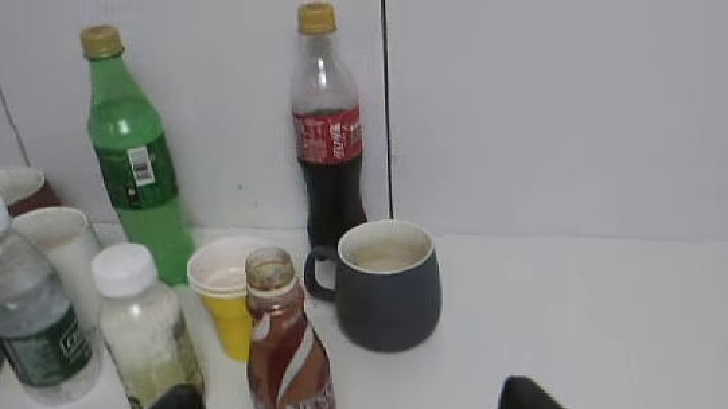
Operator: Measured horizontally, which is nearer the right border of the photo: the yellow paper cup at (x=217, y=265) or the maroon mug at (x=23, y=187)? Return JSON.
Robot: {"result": "the yellow paper cup"}
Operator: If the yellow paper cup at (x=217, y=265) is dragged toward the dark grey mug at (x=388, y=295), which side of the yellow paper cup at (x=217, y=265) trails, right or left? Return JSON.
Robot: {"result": "left"}
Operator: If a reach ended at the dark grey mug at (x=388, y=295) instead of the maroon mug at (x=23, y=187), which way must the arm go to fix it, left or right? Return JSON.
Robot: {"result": "left"}
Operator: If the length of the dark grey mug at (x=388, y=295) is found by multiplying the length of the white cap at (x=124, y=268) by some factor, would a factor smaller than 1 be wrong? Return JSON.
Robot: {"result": "yes"}
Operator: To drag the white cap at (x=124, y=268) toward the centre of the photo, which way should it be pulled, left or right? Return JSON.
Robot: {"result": "right"}
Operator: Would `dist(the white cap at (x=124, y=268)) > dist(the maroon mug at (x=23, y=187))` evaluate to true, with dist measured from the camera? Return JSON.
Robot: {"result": "no"}
